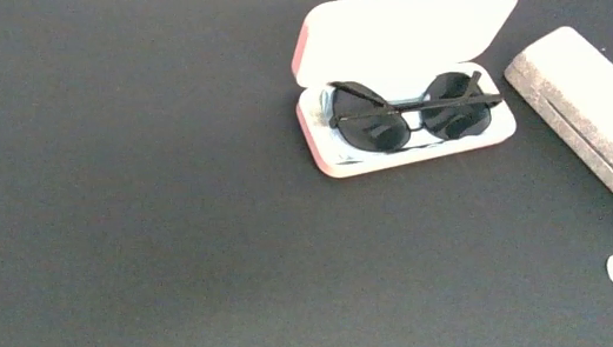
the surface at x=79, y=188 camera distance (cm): 30.8
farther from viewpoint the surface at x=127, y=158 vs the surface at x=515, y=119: surface at x=515, y=119
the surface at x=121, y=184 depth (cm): 31.7
